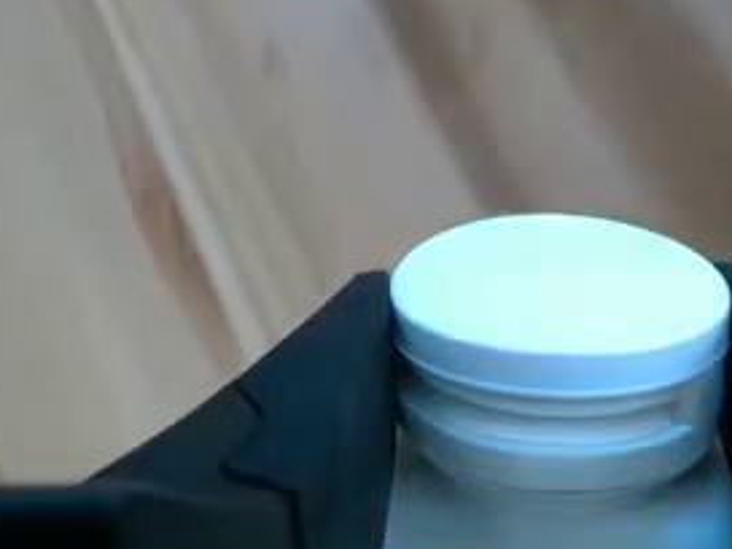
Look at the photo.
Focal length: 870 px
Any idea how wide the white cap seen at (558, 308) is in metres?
0.033 m.

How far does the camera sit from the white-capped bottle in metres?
0.089 m.

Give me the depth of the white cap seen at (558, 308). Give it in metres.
0.094 m.

